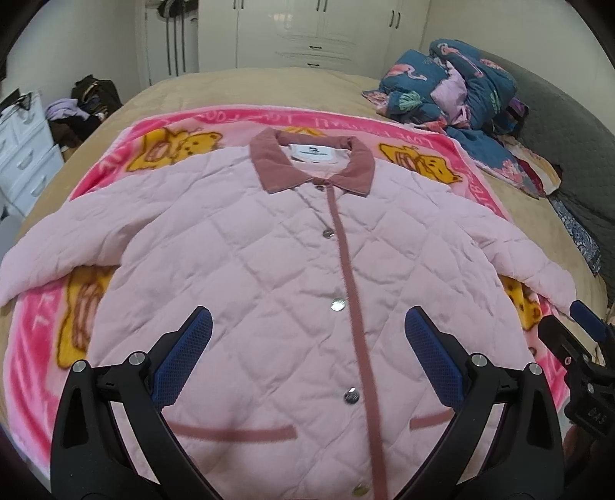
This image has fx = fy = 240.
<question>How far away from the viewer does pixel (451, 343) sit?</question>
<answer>7.5cm.</answer>
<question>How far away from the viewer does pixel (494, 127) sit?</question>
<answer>85.9cm.</answer>
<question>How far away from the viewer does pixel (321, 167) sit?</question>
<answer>41.1cm.</answer>
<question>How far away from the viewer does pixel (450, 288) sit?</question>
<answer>27.0cm.</answer>
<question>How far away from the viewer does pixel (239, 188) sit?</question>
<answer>34.6cm.</answer>
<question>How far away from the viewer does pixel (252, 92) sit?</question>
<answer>80.5cm.</answer>
